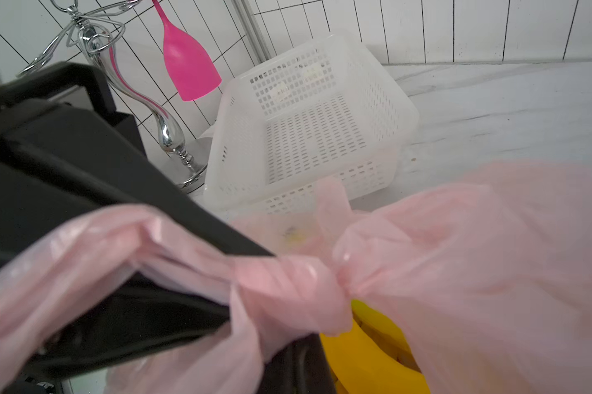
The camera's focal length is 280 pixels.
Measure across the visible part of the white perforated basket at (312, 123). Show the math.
Real size ~ 27.8 cm
Edges: (211, 146), (411, 101)
Size in pixels = sqrt((411 - 211)**2 + (146 - 101)**2) = 205 px
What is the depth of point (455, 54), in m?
0.526
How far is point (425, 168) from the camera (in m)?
0.380
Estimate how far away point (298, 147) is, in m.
0.521
